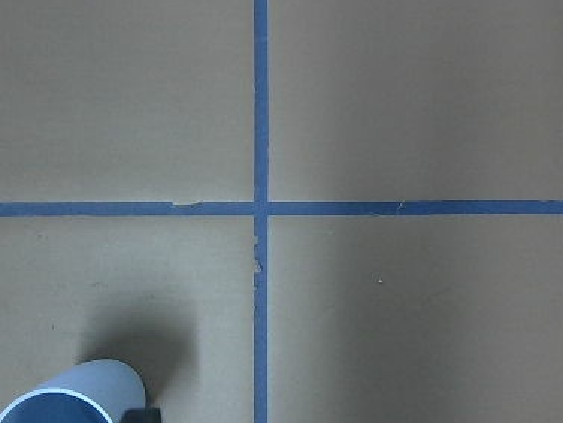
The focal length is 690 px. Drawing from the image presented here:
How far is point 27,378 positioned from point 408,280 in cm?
28.9

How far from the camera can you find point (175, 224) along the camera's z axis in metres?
0.51

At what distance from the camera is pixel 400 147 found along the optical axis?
0.49 m

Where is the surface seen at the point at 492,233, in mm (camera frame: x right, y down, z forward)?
(153, 16, 496)

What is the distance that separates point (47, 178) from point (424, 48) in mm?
289

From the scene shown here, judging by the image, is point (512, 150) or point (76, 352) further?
point (76, 352)

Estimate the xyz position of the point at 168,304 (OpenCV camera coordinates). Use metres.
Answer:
(-0.083, 0.067, 0.515)

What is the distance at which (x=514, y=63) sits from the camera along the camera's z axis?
48.4 cm

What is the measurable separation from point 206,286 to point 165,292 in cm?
3.1

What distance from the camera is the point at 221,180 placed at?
19.84 inches

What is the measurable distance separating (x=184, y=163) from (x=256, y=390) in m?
0.17

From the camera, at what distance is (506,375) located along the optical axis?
50.5cm

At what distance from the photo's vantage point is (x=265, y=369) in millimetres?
515

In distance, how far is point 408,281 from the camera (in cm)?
50.3

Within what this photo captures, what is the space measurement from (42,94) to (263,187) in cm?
17.3

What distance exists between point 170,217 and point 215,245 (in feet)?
0.13

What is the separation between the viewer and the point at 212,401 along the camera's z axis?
51.9 cm

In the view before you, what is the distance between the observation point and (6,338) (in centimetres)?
52.4

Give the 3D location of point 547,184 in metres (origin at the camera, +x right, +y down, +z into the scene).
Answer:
(0.192, -0.019, 0.491)
